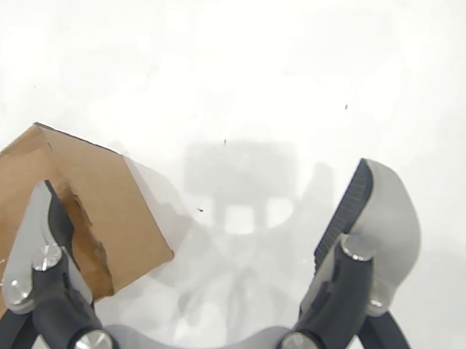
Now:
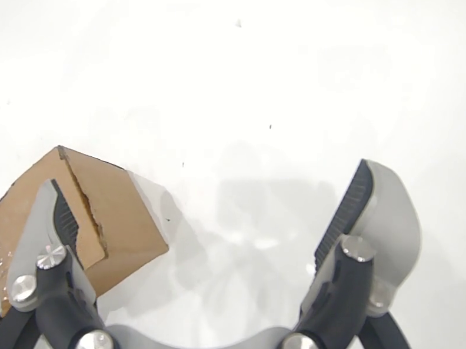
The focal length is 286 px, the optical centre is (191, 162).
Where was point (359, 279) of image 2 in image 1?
on the gripper
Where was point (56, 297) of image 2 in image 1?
on the gripper
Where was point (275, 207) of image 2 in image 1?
hidden
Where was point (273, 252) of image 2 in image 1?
hidden
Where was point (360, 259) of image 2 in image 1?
on the gripper
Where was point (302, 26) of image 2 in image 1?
out of view
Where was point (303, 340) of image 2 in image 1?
on the gripper
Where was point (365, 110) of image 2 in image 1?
out of view
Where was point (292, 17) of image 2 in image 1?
out of view
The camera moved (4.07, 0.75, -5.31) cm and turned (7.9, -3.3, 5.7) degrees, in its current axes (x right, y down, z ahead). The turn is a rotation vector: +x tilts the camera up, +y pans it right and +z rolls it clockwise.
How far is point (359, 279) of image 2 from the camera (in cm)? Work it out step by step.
Match in image 1: it moves with the camera, so can't triangulate
Depth by eye: about 7.2 cm
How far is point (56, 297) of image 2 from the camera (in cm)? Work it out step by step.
Match in image 1: it moves with the camera, so can't triangulate
Depth by eye: about 7.0 cm
